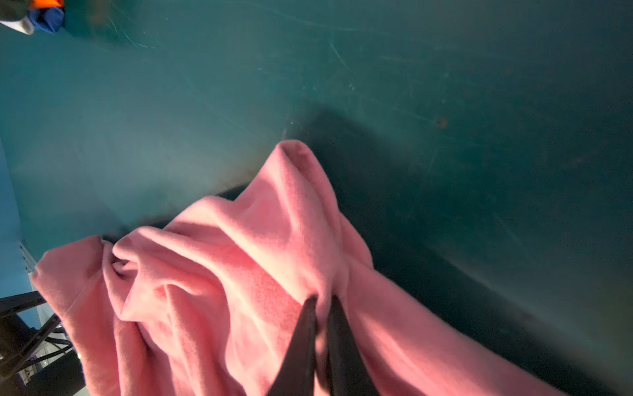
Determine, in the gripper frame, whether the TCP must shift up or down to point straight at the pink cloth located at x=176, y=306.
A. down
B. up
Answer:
A.
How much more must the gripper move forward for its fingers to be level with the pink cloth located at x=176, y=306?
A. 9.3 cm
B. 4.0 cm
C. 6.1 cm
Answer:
B.
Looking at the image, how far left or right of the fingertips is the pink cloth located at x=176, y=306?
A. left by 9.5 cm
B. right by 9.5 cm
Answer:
A.
